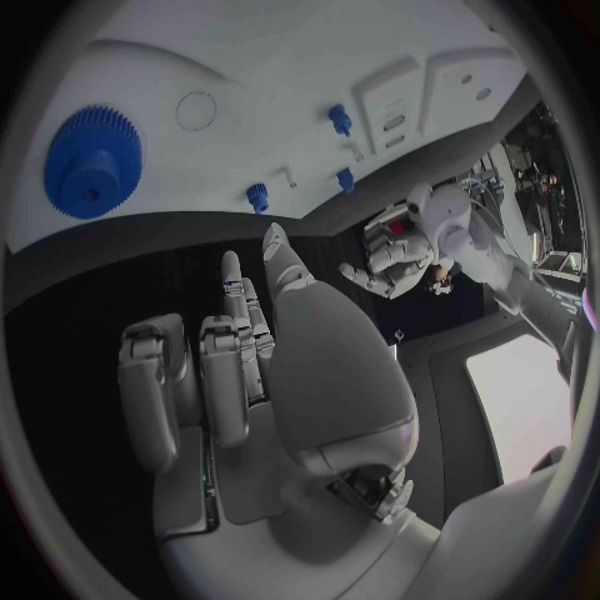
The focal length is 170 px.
> Depth reading at the surface at (395, 151)? Reply in plain English.
Approximately 175 mm.
> does the surface at (255, 208) sit further than 200 mm away from the lens
Reply YES or NO.
NO.
> What's the z-distance of the surface at (359, 149) from the camera? Reply in plain English.
The surface at (359, 149) sits about 151 mm away.
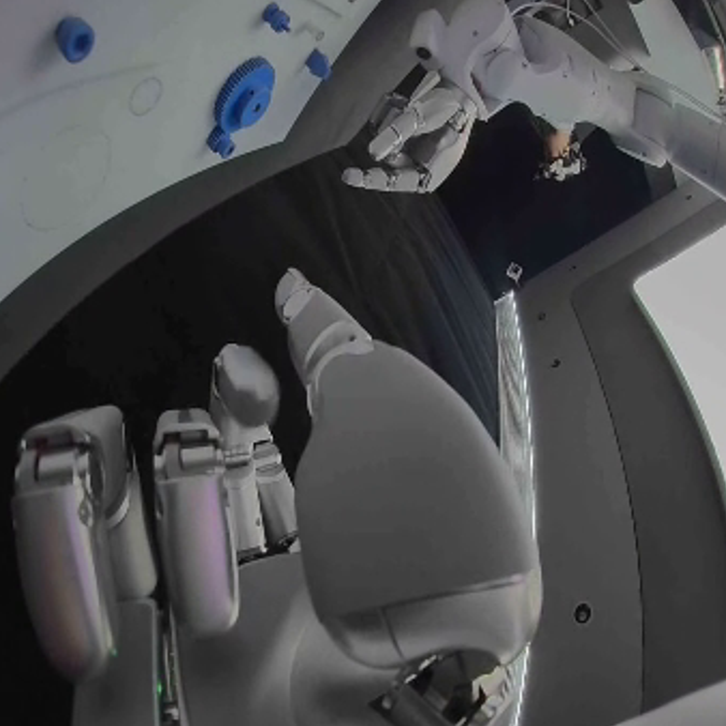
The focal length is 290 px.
> Depth reading at the surface at (447, 117)? Reply in plain English.
Approximately 287 mm.
> does the surface at (209, 110) sit further than 85 mm away from the lens
Reply YES or NO.
YES.
> What's the z-distance of the surface at (136, 170) from the camera? Reply in plain English.
The surface at (136, 170) sits about 159 mm away.
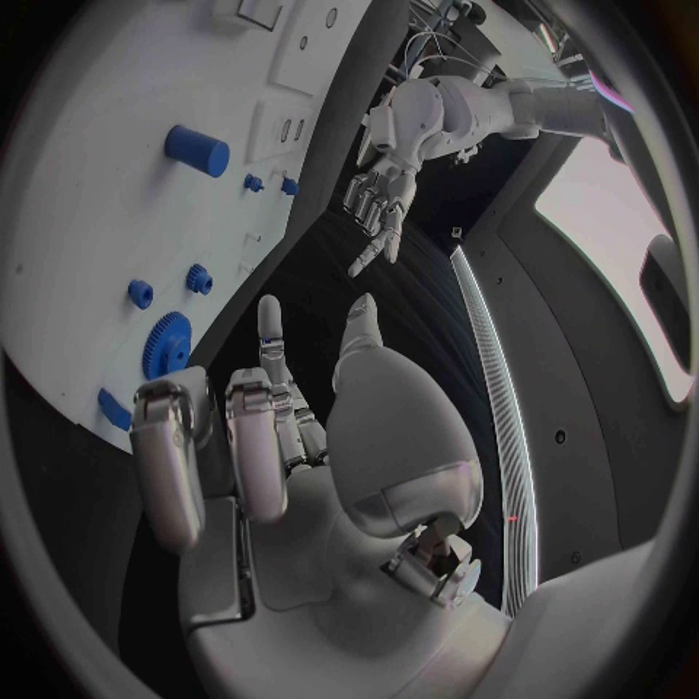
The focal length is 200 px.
> Depth reading at the surface at (232, 229)? Reply in plain English.
Approximately 181 mm.
> does the surface at (230, 245) sit further than 90 mm away from the lens
Reply YES or NO.
YES.
> What's the z-distance of the surface at (238, 214) from the camera? Reply in plain English.
The surface at (238, 214) sits about 178 mm away.
